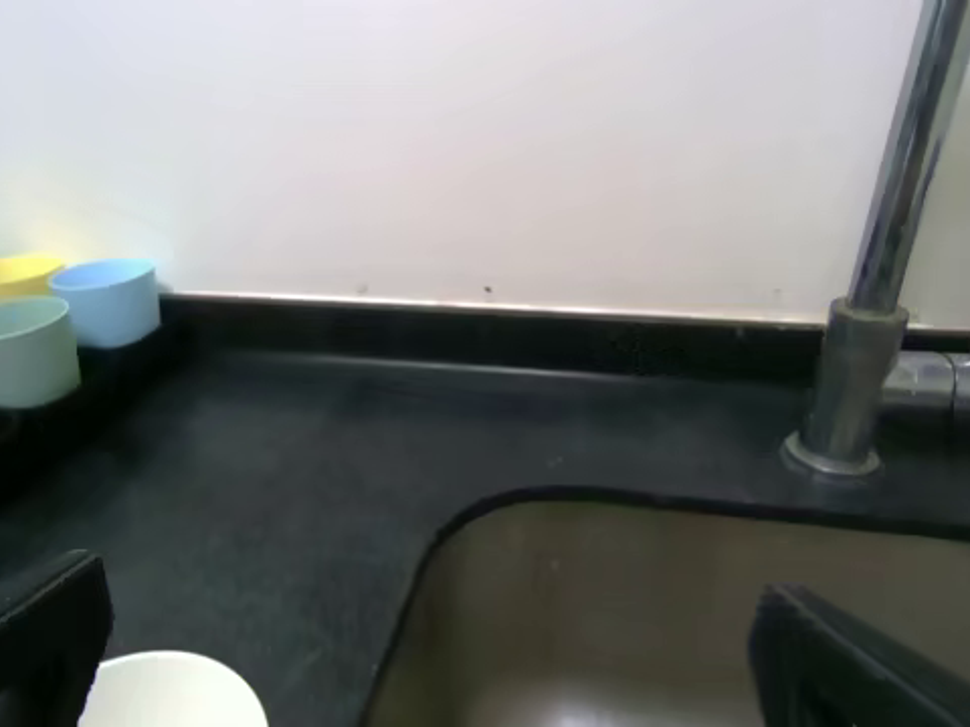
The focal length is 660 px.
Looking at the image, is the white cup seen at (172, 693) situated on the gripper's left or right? Left
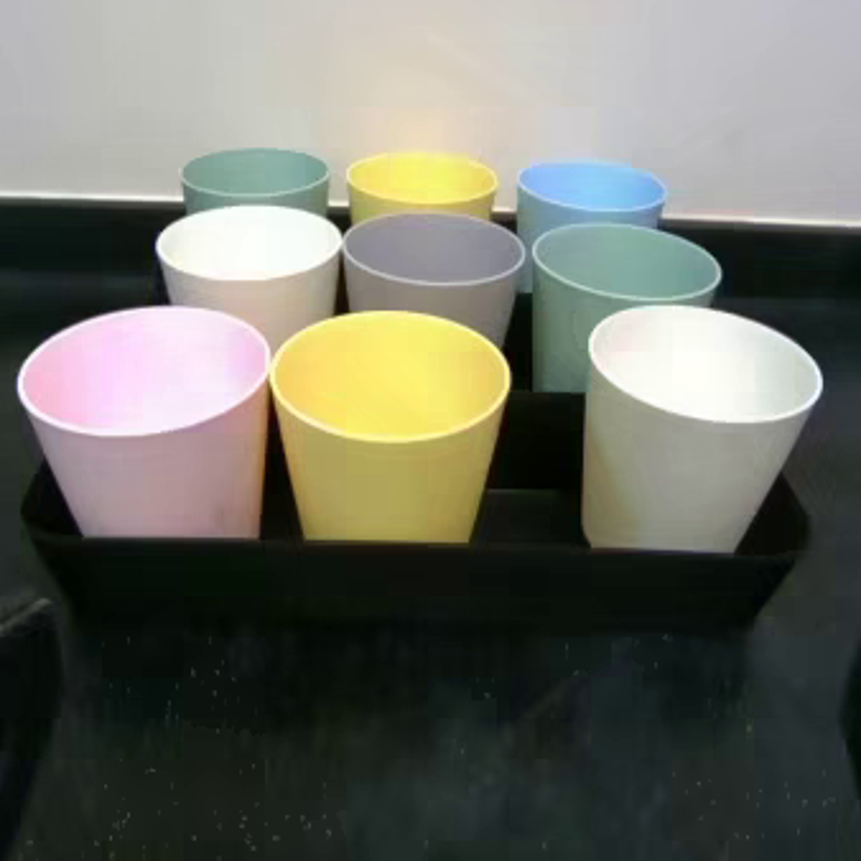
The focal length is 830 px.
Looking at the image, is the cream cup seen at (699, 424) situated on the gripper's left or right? Right
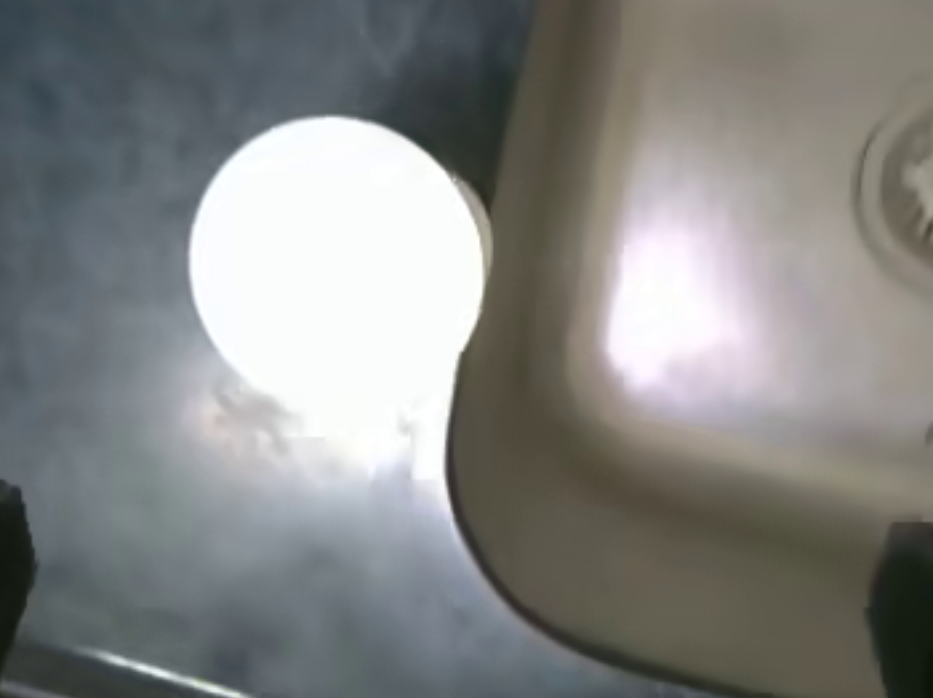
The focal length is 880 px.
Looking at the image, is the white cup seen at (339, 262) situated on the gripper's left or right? Left
